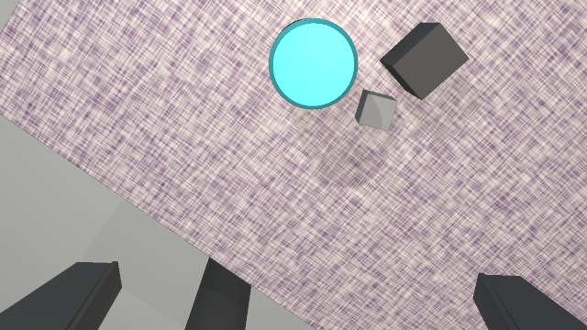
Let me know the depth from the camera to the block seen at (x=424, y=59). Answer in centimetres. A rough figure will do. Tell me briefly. 41 cm, roughly.
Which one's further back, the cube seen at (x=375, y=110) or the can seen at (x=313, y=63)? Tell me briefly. Farther: the cube
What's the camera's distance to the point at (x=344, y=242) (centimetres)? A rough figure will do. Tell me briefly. 54 cm, roughly.
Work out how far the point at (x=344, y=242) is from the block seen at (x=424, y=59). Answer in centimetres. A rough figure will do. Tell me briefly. Best guess: 24 cm.
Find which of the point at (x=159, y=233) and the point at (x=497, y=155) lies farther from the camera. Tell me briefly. Farther: the point at (x=159, y=233)
